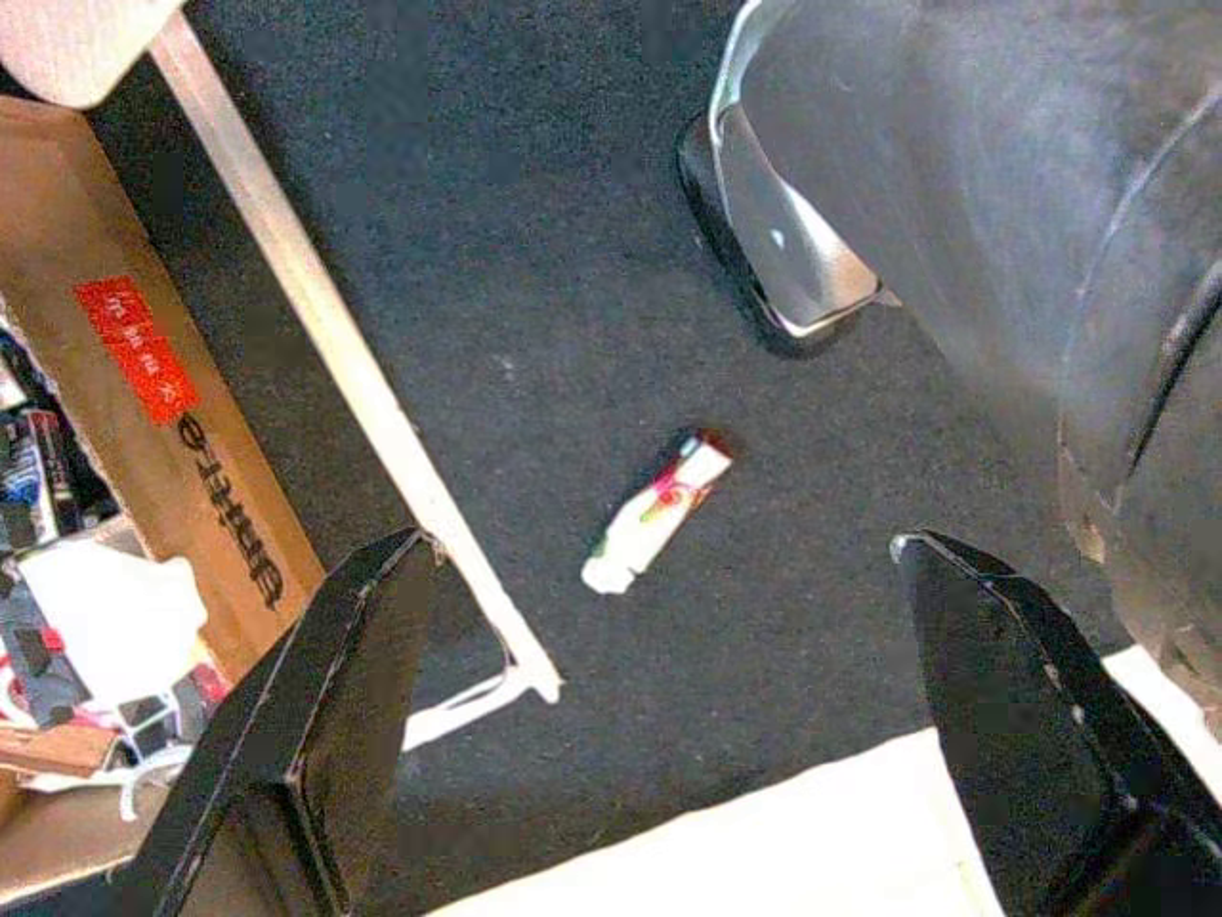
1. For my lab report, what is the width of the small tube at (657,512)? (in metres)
Maybe 0.044 m.
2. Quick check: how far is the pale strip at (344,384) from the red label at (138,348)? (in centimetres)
Around 14.5 cm.
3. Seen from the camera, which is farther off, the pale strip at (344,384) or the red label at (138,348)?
The pale strip, I'd say.
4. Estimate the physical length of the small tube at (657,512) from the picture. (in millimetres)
It comes to about 161 mm.
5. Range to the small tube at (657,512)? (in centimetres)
Close to 61.4 cm.
